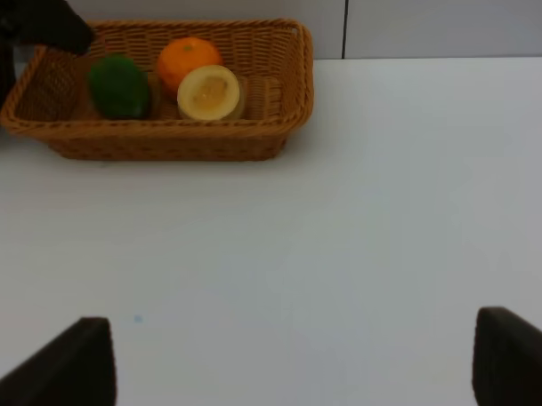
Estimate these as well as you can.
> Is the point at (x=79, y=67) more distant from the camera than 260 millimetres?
yes
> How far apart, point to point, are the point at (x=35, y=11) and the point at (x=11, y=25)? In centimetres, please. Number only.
2.0
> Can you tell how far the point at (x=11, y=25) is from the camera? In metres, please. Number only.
0.405
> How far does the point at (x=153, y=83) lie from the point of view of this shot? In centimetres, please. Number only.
60.6
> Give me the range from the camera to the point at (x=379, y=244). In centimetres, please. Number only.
45.1
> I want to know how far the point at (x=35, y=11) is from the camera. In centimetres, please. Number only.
41.0
